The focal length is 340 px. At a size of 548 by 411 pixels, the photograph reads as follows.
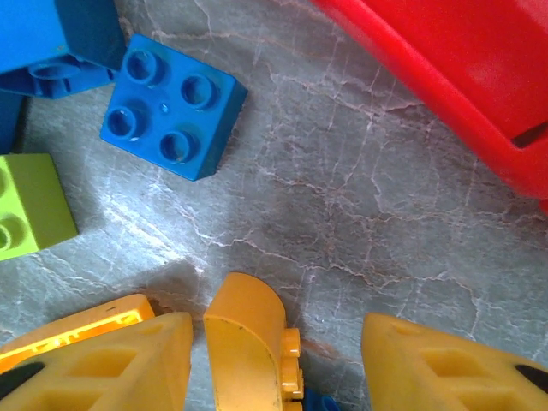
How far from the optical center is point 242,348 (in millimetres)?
90

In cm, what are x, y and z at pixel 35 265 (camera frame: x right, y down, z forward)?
(-9.3, 2.4, 12.8)

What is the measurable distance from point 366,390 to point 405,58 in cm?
11.3

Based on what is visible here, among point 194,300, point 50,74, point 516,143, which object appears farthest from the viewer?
point 194,300

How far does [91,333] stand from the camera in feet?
0.34

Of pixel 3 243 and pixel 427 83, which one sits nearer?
pixel 427 83

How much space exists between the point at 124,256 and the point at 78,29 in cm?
7.5

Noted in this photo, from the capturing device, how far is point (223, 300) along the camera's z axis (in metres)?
0.10

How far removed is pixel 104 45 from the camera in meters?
0.10

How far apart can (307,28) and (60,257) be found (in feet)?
0.40

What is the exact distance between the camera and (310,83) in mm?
107

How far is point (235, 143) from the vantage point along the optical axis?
0.370ft

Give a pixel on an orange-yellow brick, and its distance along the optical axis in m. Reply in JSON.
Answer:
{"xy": [248, 342], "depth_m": 0.089}

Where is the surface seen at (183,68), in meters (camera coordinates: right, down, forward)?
(-0.026, -0.037, 0.091)

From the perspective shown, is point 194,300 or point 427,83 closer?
point 427,83

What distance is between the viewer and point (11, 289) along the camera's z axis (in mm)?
130

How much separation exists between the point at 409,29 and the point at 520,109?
0.094ft

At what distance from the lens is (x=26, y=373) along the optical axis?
6.0 cm
